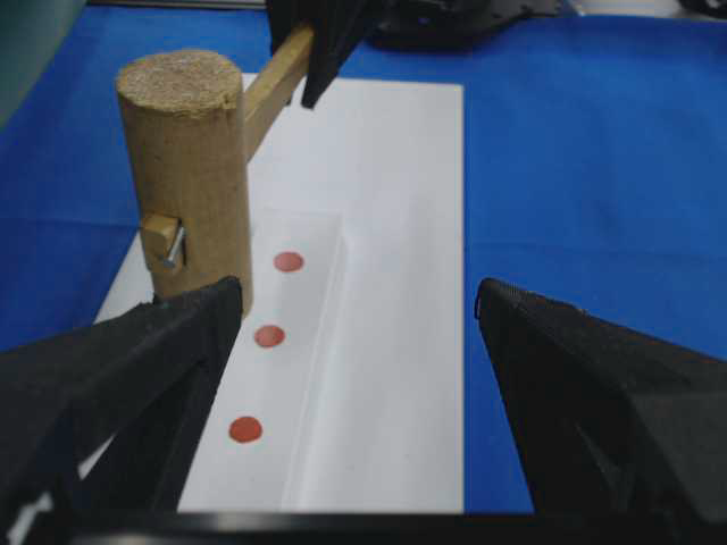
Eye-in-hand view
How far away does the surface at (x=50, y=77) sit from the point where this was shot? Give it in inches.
around 25.7 in

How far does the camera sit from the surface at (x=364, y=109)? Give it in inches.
around 24.1 in

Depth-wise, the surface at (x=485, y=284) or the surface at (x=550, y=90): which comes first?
the surface at (x=485, y=284)

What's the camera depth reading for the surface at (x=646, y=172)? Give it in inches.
around 21.9 in

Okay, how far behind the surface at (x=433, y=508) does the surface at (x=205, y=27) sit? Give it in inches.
around 14.6 in

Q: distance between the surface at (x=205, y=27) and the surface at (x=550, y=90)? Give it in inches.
around 13.5 in

